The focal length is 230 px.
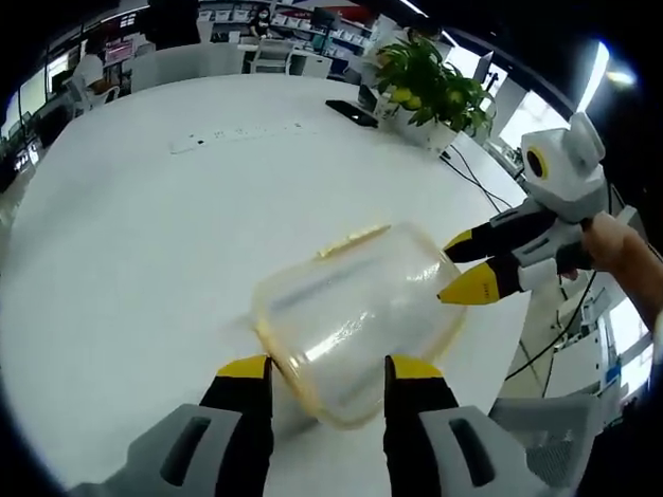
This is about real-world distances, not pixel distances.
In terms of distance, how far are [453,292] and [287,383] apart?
0.489ft

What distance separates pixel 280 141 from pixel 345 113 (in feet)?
0.987

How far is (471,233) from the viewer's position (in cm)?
18.4

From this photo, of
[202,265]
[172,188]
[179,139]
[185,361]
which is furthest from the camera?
[179,139]

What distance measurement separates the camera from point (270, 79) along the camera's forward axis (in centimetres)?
66.4

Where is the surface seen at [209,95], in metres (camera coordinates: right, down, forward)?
(-0.344, -0.436, 0.453)

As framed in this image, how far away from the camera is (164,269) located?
0.581ft

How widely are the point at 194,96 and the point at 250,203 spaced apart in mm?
503

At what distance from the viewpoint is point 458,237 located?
195mm

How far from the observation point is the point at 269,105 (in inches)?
18.67

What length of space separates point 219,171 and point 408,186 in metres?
0.335

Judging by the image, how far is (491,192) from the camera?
635 mm

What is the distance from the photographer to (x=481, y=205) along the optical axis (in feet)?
1.685

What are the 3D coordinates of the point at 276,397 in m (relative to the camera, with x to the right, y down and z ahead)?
(-0.044, 0.120, 0.149)

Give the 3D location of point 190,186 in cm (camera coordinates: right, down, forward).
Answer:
(-18.7, -8.3, 24.7)

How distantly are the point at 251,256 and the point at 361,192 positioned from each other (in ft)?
0.663

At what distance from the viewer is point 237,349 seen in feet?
0.534

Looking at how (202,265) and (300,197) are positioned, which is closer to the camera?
(202,265)

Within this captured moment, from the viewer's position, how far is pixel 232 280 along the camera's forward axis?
0.648 ft

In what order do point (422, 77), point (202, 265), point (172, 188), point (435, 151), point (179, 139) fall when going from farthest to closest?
point (435, 151) → point (422, 77) → point (179, 139) → point (172, 188) → point (202, 265)

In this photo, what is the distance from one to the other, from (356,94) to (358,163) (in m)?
0.678

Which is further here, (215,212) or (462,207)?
(462,207)
